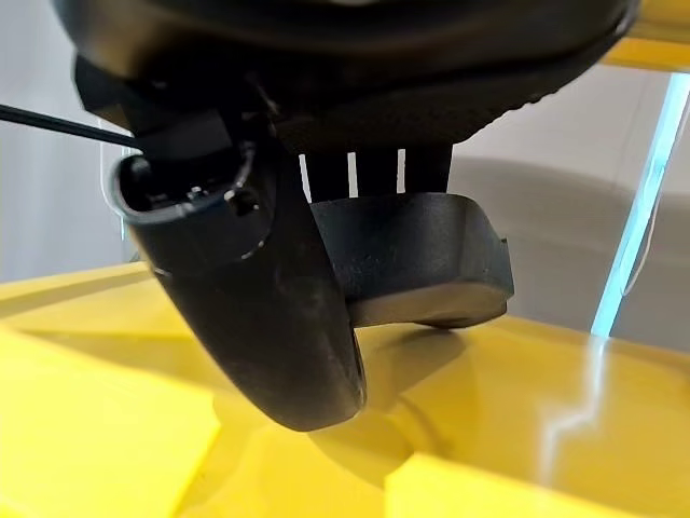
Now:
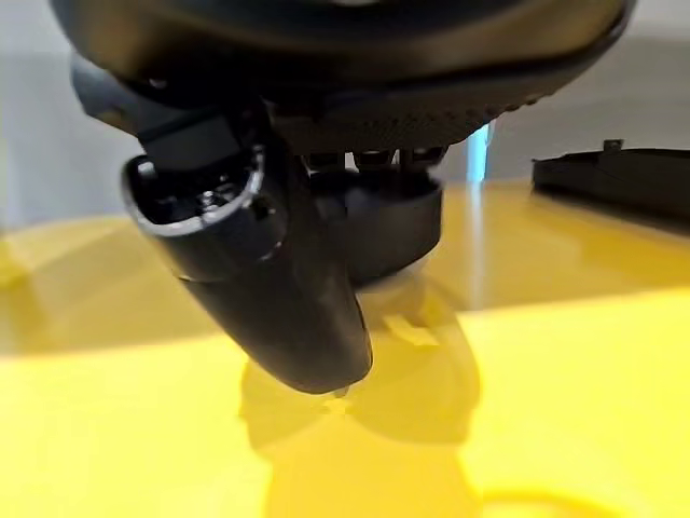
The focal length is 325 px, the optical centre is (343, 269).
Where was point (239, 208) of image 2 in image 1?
moved
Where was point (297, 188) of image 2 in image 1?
on the gripper
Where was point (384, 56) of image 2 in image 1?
on the gripper
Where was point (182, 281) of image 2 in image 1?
on the gripper
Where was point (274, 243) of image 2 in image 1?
on the gripper
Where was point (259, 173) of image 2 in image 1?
moved
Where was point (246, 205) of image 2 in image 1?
moved
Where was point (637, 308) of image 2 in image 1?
out of view
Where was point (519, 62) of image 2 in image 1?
on the gripper
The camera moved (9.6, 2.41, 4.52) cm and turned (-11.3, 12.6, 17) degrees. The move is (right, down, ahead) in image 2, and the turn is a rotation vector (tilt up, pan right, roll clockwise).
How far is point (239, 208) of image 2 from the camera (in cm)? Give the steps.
Match in image 1: it moved, so can't triangulate
Estimated depth ≈ 5.3 cm
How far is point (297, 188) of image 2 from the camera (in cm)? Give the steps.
Match in image 1: it moves with the camera, so can't triangulate
Estimated depth ≈ 6.1 cm
